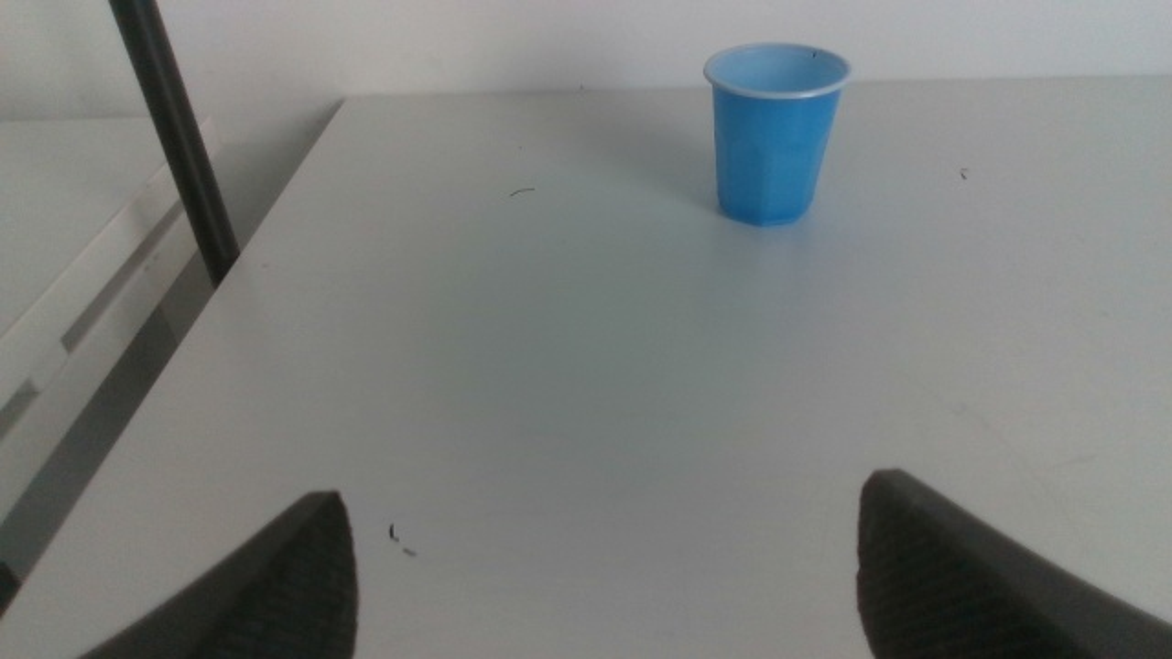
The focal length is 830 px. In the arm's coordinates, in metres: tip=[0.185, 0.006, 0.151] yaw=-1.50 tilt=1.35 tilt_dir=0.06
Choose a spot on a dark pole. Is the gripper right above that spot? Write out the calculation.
Dark pole: pixel (174, 136)
Where the gripper would land: below the image
Offset right in the image ≈ -0.203 m
Offset up in the image ≈ 0.317 m
Image right, in the arm's axes = (cos(yaw), sin(yaw)) = (cos(-1.50), sin(-1.50)) = (0.071, -0.997)
Image up, in the arm's axes = (-sin(yaw), cos(yaw)) = (0.997, 0.071)
Move = offset right × image right + offset up × image up = -0.203 × (0.071, -0.997) + 0.317 × (0.997, 0.071) = (0.302, 0.225) m
New position = tip + move = (0.185, 0.006) + (0.302, 0.225) = (0.487, 0.231) m
Length of the move = √(0.302² + 0.225²) = 0.377 m
Lined up (within 0.02 m)? 0.377 ≥ 0.02, so no
